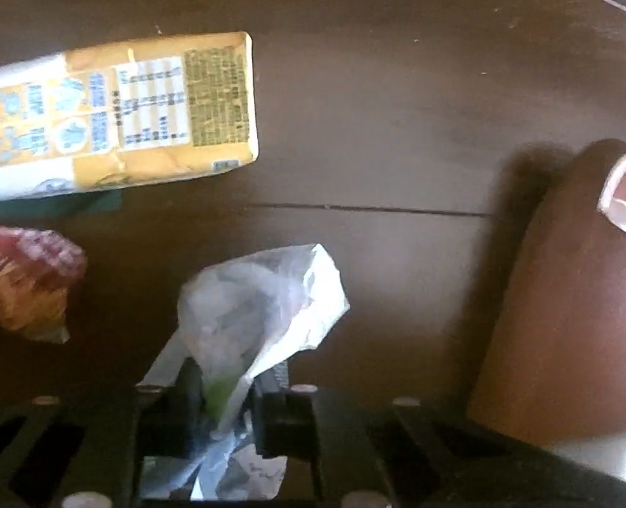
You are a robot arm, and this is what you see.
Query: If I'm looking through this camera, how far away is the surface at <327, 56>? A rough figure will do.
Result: Roughly 197 millimeters.
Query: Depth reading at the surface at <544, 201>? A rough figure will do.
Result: Roughly 209 millimeters.
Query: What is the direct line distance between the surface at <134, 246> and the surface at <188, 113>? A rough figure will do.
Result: Roughly 74 millimeters.
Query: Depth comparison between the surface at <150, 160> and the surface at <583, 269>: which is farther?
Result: The surface at <583, 269>.
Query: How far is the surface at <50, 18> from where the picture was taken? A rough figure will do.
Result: Roughly 169 millimeters.
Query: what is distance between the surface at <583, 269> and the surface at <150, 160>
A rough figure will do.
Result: Roughly 179 millimeters.
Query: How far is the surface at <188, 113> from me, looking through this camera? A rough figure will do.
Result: Roughly 139 millimeters.
